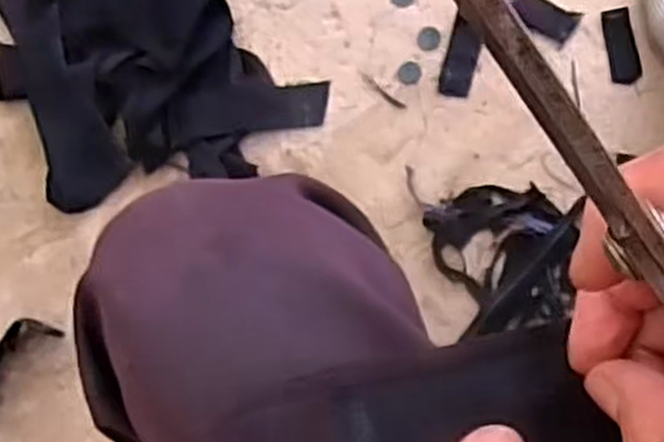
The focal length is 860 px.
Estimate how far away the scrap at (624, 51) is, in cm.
77.0
